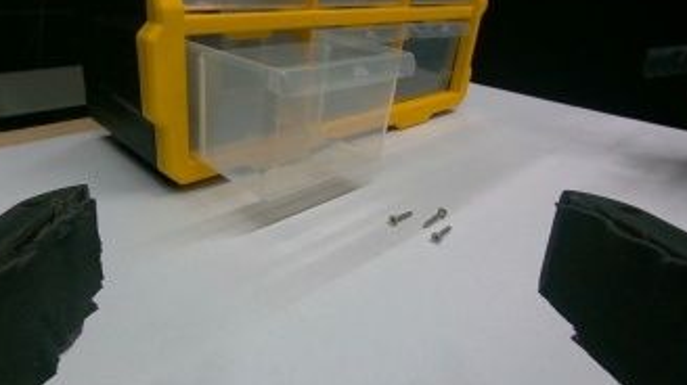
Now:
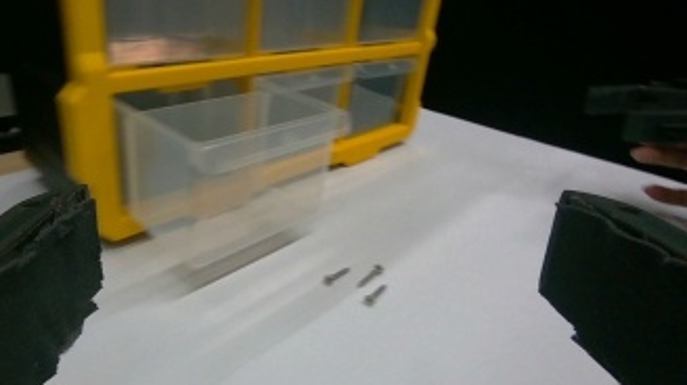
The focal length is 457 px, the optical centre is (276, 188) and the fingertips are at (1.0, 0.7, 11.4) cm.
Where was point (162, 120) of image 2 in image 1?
[235, 54]
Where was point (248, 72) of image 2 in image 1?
[309, 24]
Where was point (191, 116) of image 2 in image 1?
[259, 57]
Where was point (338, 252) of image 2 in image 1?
[399, 199]
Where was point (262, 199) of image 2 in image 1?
[323, 152]
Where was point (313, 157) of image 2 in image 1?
[368, 118]
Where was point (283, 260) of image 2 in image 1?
[346, 204]
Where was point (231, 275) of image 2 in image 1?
[297, 215]
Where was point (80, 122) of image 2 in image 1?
[157, 60]
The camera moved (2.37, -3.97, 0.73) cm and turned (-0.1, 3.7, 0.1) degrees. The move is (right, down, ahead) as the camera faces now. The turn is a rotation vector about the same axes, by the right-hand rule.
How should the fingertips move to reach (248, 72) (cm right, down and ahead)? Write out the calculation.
In image 1: (309, 24)
Lens distortion: small
Corrected for the turn = (309, 24) rotated by (0.1, -3.7, -0.1) degrees = (279, 23)
Shift in y = 23 - 72 = -49 px
Pixels from centre = 23 - 188 = -165 px
Depth = (focal length * move down - pixels from centre * move ahead) / shift = (457 * (-3.97) - (-165) * 0.73) / (-49) = (-1814.29 - (-120.45)) / (-49) = -1693.84 / (-49) = 34.6 cm
Right of the camera: about -2.2 cm
Down from the camera: about -8.9 cm
Offset = (right, down, depth) - fingertips = (-2.2, -8.9, 34.6) - (1.0, 0.7, 11.4) = (-3.2, -9.6, 23.2) cm
If I closed now, would that point be between the fingertips? no
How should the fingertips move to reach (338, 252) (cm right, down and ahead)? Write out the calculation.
In image 1: (399, 199)
Lens distortion: small
Corrected for the turn = (399, 199) rotated by (0.1, -3.7, -0.1) degrees = (368, 198)
Shift in y = 198 - 252 = -54 px
Pixels from centre = 198 - 188 = 10 px
Depth = (focal length * move down - pixels from centre * move ahead) / shift = (457 * (-3.97) - 10 * 0.73) / (-54) = (-1814.29 - 7.3) / (-54) = -1821.59 / (-54) = 33.7 cm
Right of the camera = (x - centre x) * depth / focal length = (338 - 276) * 33.7 / 457 = 4.6 cm
Down from the camera = (y - centre y) * depth / focal length = (252 - 188) * 33.7 / 457 = 4.7 cm
Offset = (right, down, depth) - fingertips = (4.6, 4.7, 33.7) - (1.0, 0.7, 11.4) = (3.6, 4.0, 22.3) cm
If I closed now, would that point be between the fingertips? no
